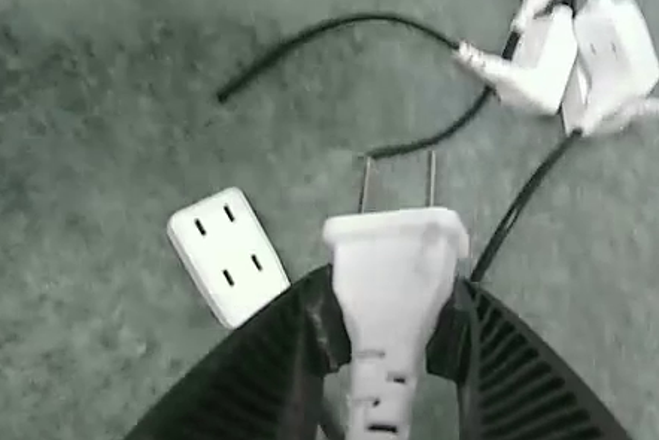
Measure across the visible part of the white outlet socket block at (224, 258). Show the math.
Actual span: about 3.2 cm
Opposite edges: (191, 277), (267, 236)
Span in pixels = sqrt((267 - 191)^2 + (277 - 236)^2) = 86 px
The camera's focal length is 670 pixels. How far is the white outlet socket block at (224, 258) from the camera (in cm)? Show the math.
Distance = focal length * actual span / span in pixels = 670 * 3.2 / 86 = 24.9 cm
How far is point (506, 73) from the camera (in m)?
0.334
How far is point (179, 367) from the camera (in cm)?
26.3
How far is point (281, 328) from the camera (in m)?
0.113
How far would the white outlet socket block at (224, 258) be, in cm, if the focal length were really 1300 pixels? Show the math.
Distance = focal length * actual span / span in pixels = 1300 * 3.2 / 86 = 48.4 cm
